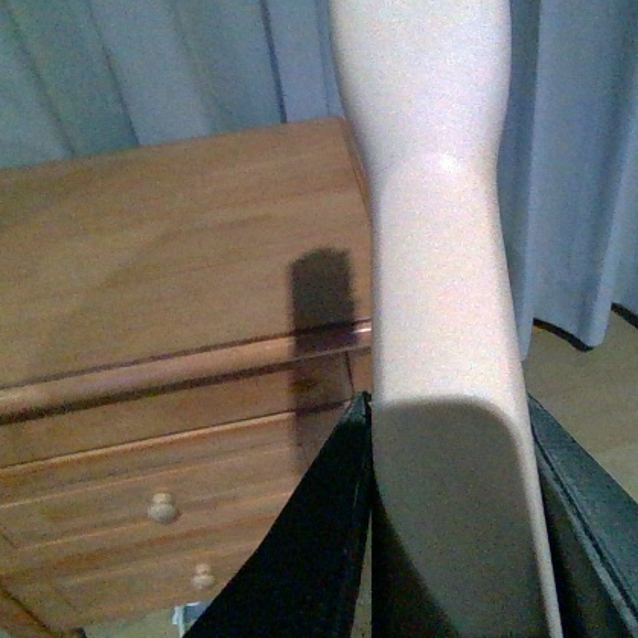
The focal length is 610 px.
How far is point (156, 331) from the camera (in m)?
0.485
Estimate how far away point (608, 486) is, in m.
0.075
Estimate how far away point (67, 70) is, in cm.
70.2
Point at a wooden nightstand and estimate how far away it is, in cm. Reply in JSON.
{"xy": [139, 325], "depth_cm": 49.2}
